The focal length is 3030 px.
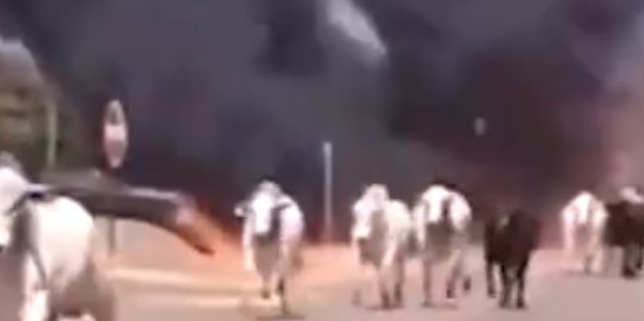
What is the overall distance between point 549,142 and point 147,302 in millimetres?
26286

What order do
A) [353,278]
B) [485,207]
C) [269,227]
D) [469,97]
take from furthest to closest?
[469,97], [485,207], [353,278], [269,227]

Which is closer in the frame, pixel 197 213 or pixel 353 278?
pixel 353 278

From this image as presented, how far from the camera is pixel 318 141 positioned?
64.4 m

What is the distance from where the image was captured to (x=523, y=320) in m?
34.0

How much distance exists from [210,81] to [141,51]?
5.26ft

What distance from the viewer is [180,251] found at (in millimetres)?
55193

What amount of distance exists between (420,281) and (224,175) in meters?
19.5

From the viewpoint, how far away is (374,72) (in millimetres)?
65777

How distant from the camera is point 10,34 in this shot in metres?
65.3

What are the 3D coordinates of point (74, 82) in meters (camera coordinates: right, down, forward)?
(-5.31, -1.67, 64.99)

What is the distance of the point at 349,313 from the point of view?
35.5 m

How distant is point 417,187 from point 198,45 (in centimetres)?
593

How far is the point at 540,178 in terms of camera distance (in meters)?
66.2

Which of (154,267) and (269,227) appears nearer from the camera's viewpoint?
(269,227)

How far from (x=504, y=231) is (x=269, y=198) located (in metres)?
5.13

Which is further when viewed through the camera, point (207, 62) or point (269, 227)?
point (207, 62)

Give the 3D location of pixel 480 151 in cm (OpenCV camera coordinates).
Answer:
(347, -21, 6615)

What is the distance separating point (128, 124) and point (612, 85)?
11533mm

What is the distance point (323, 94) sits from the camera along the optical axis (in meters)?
65.5

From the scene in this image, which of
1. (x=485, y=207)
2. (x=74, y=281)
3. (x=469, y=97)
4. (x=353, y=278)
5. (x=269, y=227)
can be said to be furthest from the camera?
(x=469, y=97)

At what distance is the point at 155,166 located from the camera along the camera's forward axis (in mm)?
63328

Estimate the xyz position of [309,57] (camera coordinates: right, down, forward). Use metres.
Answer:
(-0.28, -2.23, 65.15)
